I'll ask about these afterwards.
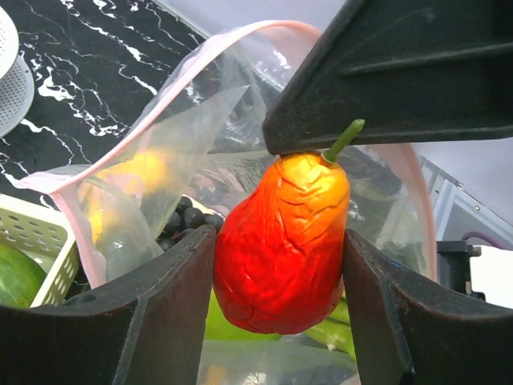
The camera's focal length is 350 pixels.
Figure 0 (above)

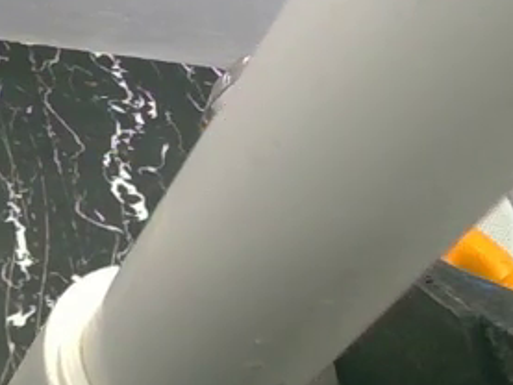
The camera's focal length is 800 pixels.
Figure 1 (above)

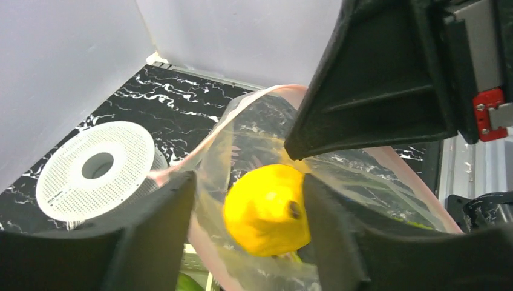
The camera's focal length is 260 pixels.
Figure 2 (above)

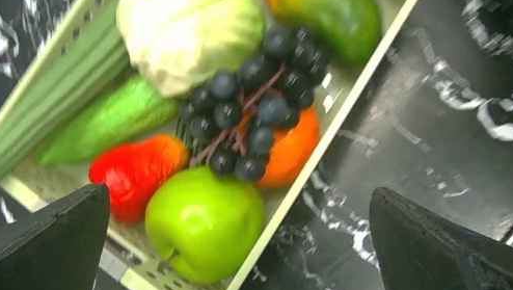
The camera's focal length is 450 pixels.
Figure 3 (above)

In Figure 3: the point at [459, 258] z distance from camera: 9 centimetres
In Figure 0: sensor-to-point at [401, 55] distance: 10 centimetres
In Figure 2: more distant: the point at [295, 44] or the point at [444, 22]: the point at [295, 44]
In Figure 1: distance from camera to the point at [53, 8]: 67 centimetres
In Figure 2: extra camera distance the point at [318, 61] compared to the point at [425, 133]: 43 centimetres
